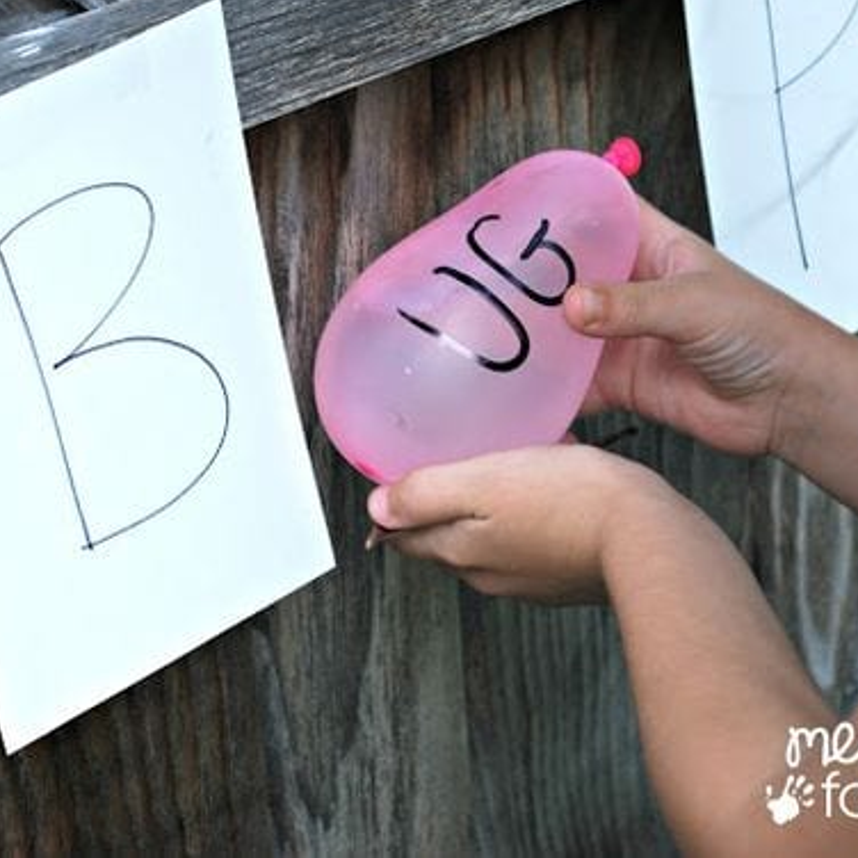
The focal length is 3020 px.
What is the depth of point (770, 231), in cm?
149.3
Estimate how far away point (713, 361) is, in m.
1.377
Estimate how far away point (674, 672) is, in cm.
116.6
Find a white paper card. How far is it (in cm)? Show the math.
Pixel: (96, 373)
Edge pixels: (76, 65), (124, 687)
Size in pixels = sqrt((124 - 76)**2 + (687 - 65)**2) = 624 px
Actual size ~ 25.0 cm
Depth = focal length * actual size / size in pixels = 3020 * 25.0 / 624 = 121.0 cm
